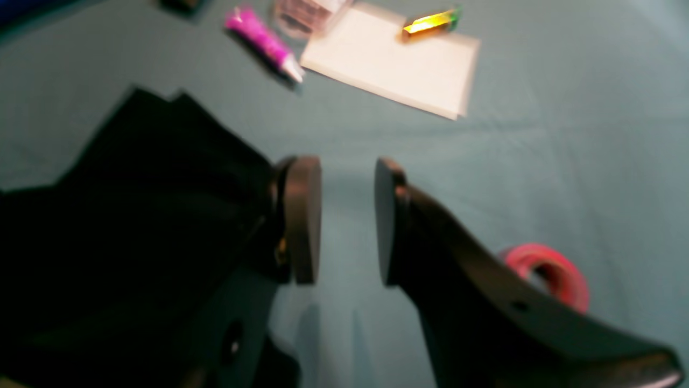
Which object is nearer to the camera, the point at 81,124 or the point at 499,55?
the point at 81,124

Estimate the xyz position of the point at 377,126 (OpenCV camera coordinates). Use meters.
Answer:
(0.025, -0.054, 0.234)

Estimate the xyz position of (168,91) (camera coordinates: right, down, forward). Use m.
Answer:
(-0.135, -0.079, 0.224)

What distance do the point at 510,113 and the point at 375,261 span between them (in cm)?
17.2

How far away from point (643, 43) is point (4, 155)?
562mm

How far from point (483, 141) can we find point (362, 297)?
15.7 cm

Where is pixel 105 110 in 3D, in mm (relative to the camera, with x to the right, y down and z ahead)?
(-176, -61, 214)

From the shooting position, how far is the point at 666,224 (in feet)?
0.784

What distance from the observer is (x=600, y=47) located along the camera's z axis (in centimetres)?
28.6

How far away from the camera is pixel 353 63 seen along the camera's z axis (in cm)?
24.7

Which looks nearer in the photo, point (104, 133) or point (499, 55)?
point (104, 133)

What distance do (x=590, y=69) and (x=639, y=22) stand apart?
104 millimetres

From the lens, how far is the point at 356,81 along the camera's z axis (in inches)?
9.58

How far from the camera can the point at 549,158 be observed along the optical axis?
9.57 inches

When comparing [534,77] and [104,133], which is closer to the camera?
[104,133]

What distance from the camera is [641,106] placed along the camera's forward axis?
270 mm

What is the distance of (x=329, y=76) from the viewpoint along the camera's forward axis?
9.51 inches

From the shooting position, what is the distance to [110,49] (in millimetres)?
229

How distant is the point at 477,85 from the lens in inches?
10.06

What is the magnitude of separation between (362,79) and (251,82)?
0.090 metres

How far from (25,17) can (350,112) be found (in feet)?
0.883
